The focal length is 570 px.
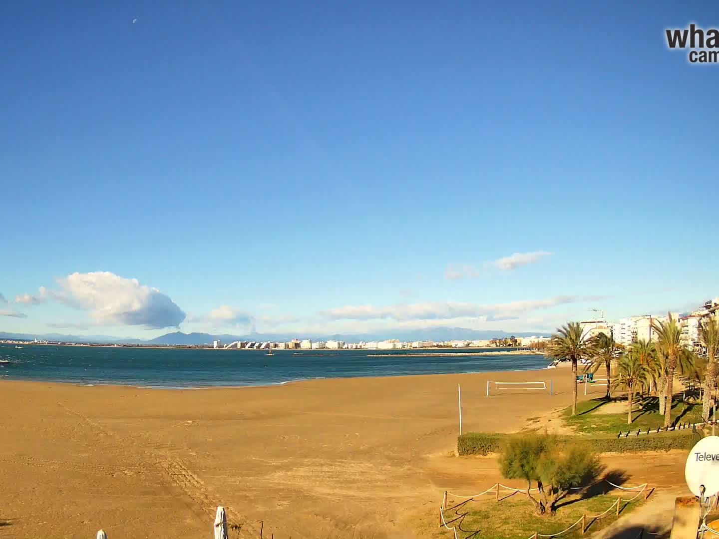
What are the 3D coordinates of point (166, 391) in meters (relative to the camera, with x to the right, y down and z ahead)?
(-21.90, 13.80, 63.16)

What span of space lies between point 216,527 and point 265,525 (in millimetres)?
10402

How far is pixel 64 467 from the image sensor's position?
25.4 metres

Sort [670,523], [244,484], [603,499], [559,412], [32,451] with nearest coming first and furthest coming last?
[670,523] → [603,499] → [244,484] → [32,451] → [559,412]

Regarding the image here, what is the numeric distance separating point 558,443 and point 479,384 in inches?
2162

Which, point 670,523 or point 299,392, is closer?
point 670,523

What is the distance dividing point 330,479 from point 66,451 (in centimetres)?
1460

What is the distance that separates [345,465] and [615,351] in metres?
29.7

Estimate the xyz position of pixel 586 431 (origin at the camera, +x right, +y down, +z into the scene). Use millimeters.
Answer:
(11904, 8588, 31115)

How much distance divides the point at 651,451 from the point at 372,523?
14.2m

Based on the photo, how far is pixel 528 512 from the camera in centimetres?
1913

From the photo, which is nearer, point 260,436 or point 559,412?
point 260,436

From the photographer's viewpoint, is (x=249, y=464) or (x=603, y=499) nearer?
(x=603, y=499)

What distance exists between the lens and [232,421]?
135 ft

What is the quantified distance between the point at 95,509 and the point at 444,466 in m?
15.0

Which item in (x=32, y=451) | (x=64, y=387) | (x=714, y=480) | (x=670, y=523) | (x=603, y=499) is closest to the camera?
(x=714, y=480)

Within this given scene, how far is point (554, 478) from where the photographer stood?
19.3 metres

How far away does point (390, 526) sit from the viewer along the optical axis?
1880 cm

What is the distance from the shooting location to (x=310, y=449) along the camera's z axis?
30915mm

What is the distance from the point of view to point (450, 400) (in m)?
56.6

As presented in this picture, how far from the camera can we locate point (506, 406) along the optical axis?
49857 mm

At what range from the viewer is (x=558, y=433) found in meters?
31.4

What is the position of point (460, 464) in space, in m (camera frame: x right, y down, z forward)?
(4.61, 9.02, 26.75)
